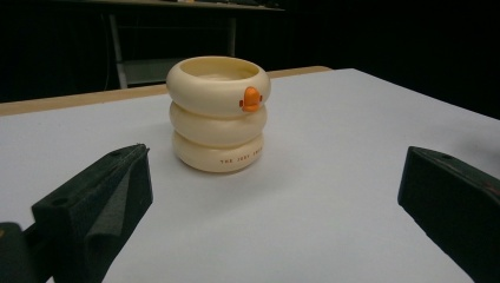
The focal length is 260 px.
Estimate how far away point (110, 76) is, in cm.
154.4
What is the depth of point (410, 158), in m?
0.084
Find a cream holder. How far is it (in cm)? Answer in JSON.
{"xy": [219, 85], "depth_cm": 21.8}
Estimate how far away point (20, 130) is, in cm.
30.2
